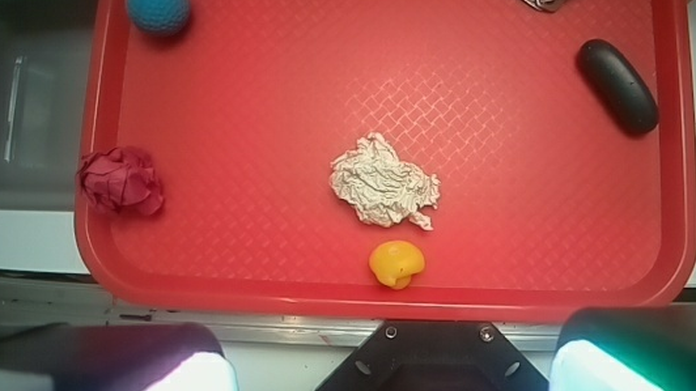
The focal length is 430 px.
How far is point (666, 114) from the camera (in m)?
0.282
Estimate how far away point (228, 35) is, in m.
0.305
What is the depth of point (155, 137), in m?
0.303
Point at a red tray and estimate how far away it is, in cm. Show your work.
Location: (376, 302)
Edges: (90, 87), (692, 112)
Size in pixels = sqrt((692 - 90)^2 + (112 - 87)^2) = 603 px
Real size: about 41.6 cm
Depth = focal length * real size / size in pixels = 430 * 41.6 / 603 = 29.7 cm
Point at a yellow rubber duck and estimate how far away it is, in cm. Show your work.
Location: (397, 263)
Edges: (377, 280), (413, 244)
Size in pixels = sqrt((413 - 377)^2 + (280 - 244)^2) = 51 px
Real size: about 3.1 cm
Depth = focal length * real size / size in pixels = 430 * 3.1 / 51 = 26.1 cm
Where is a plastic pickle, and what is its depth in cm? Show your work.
Location: (616, 85)
Edges: (587, 42), (651, 130)
Size in pixels = sqrt((651 - 587)^2 + (130 - 42)^2) = 109 px
Real size: about 7.2 cm
Depth = focal length * real size / size in pixels = 430 * 7.2 / 109 = 28.4 cm
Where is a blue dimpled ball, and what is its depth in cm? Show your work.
Location: (158, 3)
Edges: (127, 5), (190, 5)
Size in pixels = 190 - 127 = 63 px
Real size: about 4.1 cm
Depth = focal length * real size / size in pixels = 430 * 4.1 / 63 = 28.0 cm
